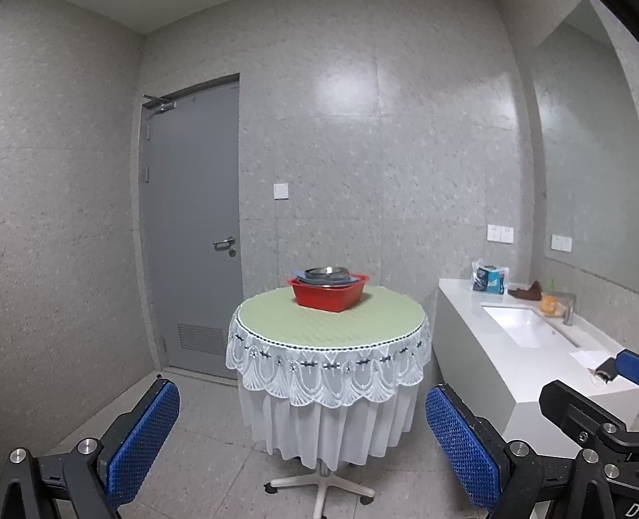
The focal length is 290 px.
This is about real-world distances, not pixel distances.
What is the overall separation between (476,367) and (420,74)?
5.019ft

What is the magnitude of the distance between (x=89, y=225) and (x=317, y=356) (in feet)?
5.931

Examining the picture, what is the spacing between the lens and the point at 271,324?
2.630 feet

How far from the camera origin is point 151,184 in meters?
1.915

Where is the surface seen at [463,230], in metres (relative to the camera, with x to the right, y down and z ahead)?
(0.790, -0.175, 1.490)

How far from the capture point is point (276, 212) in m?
1.694

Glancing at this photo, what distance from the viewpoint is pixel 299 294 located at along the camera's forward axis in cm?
92.2

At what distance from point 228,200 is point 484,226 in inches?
60.26

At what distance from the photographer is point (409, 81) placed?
1.418 m

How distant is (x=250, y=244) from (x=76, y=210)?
1.200 metres

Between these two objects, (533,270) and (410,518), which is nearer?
(410,518)

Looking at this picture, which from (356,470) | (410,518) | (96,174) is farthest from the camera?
(96,174)

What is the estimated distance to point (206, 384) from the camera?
1917 mm

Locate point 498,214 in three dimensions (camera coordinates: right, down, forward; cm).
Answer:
(99.7, -27.8, 142.8)

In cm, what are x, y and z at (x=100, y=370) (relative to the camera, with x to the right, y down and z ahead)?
(-151.2, 72.2, 152.5)

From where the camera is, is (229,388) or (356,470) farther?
(229,388)

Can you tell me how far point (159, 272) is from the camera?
2013 mm

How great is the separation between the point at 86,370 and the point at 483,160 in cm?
275.2

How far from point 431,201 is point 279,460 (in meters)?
1.579

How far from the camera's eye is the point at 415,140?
147.2cm

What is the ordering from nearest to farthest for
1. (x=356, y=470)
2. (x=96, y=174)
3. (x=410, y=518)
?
(x=410, y=518)
(x=356, y=470)
(x=96, y=174)

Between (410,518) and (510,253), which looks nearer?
(410,518)

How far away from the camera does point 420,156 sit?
4.855 ft
